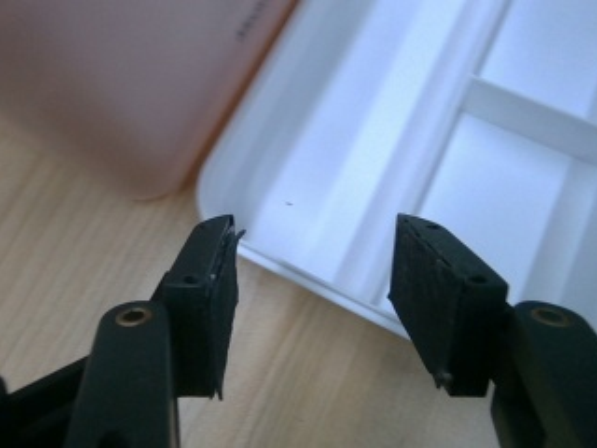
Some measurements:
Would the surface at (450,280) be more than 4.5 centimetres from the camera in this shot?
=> yes
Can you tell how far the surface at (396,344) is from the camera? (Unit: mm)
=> approx. 169 millimetres
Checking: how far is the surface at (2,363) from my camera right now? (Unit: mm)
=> approx. 163 millimetres
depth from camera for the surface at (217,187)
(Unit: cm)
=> approx. 18.4 centimetres
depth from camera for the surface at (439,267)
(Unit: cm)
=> approx. 8.1 centimetres
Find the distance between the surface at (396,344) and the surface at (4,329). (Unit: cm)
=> approx. 16.8 centimetres
